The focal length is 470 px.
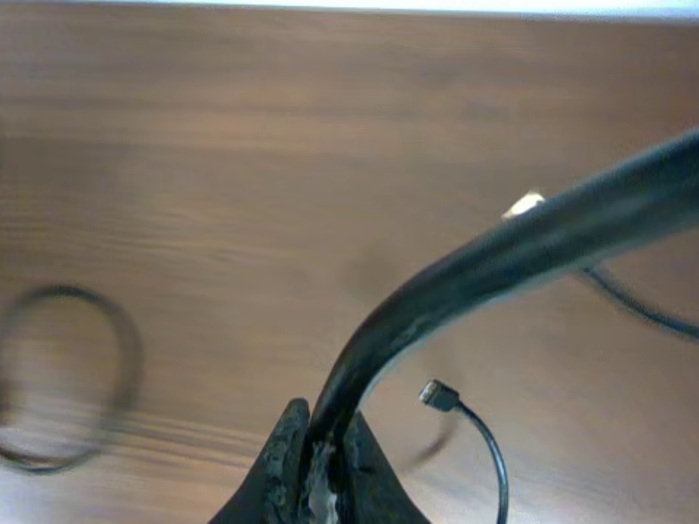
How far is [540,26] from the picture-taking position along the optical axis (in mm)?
438

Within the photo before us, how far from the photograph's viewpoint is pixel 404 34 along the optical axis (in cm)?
44.3

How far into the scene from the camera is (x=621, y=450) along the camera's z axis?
1.216 feet

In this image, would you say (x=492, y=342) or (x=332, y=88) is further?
(x=332, y=88)

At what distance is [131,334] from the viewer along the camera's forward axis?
402mm

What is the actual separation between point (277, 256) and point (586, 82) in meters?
0.315

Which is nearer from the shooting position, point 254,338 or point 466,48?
point 254,338

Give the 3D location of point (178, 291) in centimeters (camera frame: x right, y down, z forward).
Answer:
(-15.0, 2.6, 40.7)

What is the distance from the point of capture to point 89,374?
0.397 m

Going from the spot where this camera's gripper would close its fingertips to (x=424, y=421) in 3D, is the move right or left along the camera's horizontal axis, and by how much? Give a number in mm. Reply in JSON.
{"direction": "right", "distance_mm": 64}

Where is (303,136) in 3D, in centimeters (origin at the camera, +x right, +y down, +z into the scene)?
(-4.2, -11.5, 42.9)

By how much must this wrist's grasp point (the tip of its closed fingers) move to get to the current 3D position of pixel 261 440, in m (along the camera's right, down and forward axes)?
(-0.068, 0.111, 0.287)

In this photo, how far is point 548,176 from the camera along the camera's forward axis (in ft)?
1.354

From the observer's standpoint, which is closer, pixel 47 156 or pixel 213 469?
pixel 213 469

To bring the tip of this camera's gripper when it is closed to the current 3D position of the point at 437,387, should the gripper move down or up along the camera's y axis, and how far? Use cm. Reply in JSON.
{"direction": "down", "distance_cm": 6.7}

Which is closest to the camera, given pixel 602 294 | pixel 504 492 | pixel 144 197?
pixel 504 492

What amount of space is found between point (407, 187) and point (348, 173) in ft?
0.173

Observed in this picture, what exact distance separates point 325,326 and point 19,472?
0.940 ft

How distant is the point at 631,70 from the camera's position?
16.81 inches

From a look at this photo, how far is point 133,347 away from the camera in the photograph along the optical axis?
0.400m

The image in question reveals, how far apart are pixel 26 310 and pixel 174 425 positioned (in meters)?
0.172

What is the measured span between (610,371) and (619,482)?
0.271 feet

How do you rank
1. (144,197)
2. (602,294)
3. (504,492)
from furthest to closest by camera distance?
(144,197) > (602,294) > (504,492)

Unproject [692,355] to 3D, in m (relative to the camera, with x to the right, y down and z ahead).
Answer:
(0.270, 0.074, 0.382)

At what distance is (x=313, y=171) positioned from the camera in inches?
16.64

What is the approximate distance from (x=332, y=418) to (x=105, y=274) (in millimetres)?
396

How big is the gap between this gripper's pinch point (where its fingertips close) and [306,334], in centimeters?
30.4
